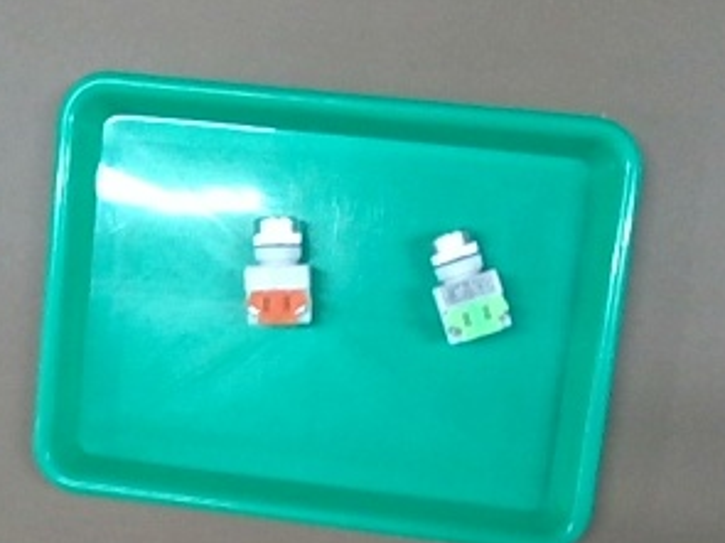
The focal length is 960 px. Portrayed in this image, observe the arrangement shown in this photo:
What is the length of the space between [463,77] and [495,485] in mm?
244

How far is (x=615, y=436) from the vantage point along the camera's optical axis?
0.580 m

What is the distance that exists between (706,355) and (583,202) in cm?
11.7

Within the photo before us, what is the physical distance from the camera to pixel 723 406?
0.579 m

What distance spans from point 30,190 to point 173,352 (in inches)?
5.27

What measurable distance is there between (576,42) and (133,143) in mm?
268

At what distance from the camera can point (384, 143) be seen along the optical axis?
0.581m

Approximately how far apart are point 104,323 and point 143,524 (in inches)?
5.13

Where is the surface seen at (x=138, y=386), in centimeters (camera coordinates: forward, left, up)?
(58.4, 14.0, -7.2)

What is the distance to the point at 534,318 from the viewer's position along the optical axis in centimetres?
58.0

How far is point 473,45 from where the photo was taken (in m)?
0.583

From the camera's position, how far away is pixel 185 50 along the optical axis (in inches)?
23.03

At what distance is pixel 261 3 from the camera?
585 mm

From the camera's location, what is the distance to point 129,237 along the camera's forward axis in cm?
58.4

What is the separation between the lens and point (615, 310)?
21.89 inches

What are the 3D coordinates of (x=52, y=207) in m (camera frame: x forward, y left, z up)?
(0.567, 0.186, 0.038)

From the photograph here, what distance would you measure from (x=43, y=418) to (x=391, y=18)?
31.9 centimetres

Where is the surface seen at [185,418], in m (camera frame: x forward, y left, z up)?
(0.584, 0.111, -0.092)
